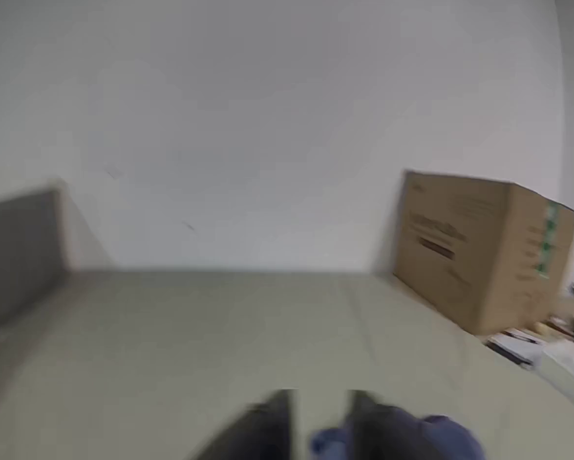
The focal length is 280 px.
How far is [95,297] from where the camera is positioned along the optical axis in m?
0.829

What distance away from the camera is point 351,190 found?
118.8 cm

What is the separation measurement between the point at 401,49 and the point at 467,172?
72.2 cm

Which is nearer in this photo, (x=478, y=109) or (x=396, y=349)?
(x=396, y=349)

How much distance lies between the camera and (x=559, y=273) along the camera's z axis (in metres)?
0.724

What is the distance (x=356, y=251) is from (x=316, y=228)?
22.5cm

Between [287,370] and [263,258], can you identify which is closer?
[287,370]

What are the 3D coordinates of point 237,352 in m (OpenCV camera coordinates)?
(-0.124, 0.286, 0.611)

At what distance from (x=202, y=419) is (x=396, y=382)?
0.414 m

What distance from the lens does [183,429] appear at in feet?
1.202

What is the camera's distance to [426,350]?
641mm

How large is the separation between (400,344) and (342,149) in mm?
812

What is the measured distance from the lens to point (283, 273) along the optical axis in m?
1.212

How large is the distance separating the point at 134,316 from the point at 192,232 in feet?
1.485

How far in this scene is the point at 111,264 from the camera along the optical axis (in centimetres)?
107.2

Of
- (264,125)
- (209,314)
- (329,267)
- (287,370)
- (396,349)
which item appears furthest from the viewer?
(329,267)

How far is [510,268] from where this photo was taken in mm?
666

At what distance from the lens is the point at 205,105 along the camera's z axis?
102.2 centimetres

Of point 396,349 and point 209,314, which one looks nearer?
point 396,349

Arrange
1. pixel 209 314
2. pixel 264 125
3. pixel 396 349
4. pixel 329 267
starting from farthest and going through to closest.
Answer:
pixel 329 267
pixel 264 125
pixel 209 314
pixel 396 349

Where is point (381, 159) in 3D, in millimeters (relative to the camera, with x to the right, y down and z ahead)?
(412, -327, 1180)

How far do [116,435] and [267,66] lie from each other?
123.5 cm

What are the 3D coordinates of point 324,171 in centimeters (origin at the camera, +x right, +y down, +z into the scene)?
(15.4, -25.0, 115.3)
